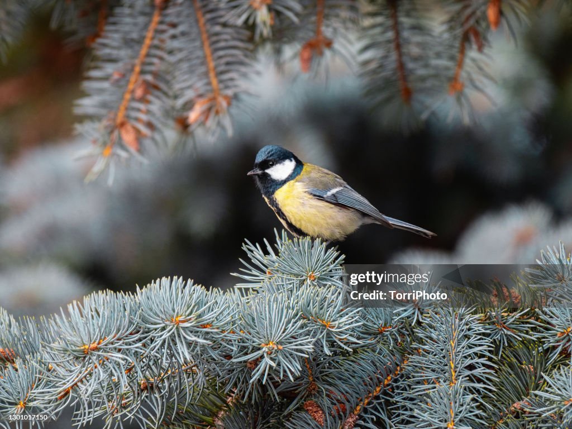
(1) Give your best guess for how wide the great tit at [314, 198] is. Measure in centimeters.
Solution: Just about 4.9 centimeters.
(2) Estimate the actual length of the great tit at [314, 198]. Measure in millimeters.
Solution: It comes to about 132 millimeters.
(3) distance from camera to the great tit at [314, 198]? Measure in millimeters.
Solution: 531 millimeters, roughly.
